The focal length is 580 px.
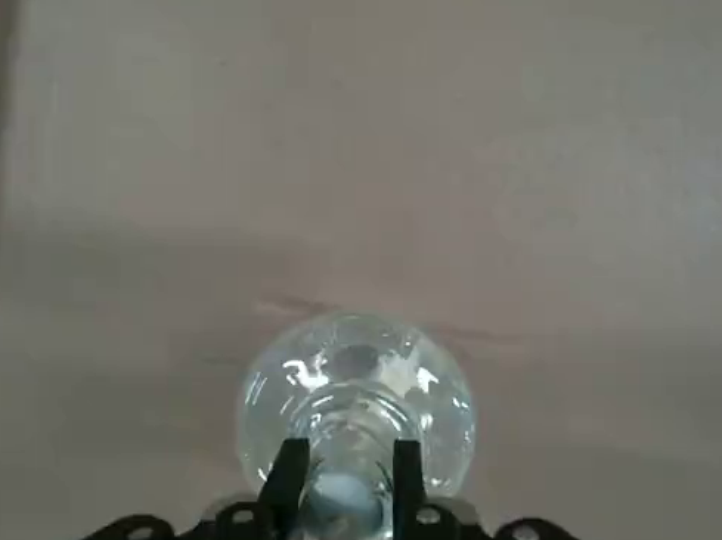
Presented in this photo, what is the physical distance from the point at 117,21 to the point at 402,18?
0.366ft

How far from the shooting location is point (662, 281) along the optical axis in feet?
0.76

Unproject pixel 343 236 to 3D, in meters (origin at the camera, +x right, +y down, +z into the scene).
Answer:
(-0.007, -0.013, 0.234)

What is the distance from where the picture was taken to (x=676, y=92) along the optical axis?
0.733 feet

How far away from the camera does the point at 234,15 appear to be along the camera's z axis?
0.23m

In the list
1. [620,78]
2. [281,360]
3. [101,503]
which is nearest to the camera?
[281,360]

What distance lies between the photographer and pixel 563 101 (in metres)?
0.23

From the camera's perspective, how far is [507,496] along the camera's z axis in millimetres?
241

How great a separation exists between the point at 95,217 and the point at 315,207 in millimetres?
90

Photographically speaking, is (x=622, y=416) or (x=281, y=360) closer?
(x=281, y=360)

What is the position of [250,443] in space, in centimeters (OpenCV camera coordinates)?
(-3.8, 5.9, 19.6)

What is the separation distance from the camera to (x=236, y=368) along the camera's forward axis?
0.24m

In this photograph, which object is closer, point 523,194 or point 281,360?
point 281,360

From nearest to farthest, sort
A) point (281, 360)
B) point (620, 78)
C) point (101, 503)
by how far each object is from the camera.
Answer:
point (281, 360)
point (620, 78)
point (101, 503)

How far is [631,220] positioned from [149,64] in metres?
0.20

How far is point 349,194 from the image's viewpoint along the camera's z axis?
232mm

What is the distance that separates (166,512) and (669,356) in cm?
22.5

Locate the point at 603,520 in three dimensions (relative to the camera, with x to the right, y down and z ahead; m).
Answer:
(0.105, 0.109, 0.241)

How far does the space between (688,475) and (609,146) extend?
14.5cm

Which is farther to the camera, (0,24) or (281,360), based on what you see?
(0,24)

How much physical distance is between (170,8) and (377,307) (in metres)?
0.14

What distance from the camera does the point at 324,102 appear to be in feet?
0.75

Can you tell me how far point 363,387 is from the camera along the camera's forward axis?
18.3cm
